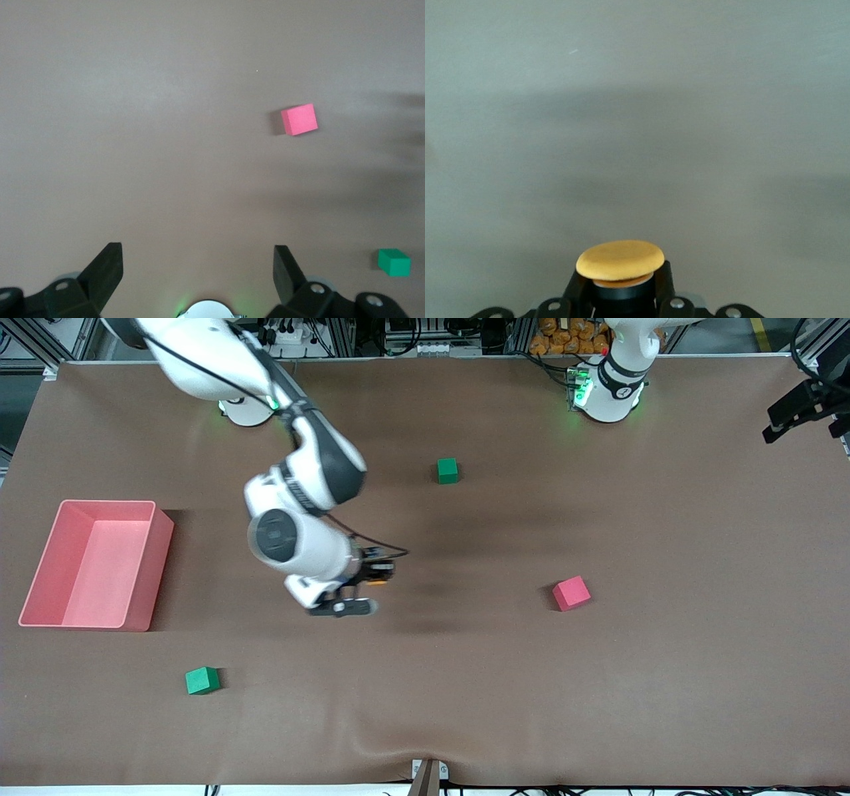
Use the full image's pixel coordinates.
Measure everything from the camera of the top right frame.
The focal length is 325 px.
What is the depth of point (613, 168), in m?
0.34
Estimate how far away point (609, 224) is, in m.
0.36
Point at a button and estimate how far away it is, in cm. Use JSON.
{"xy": [620, 267], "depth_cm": 13.6}
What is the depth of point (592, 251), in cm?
15.6
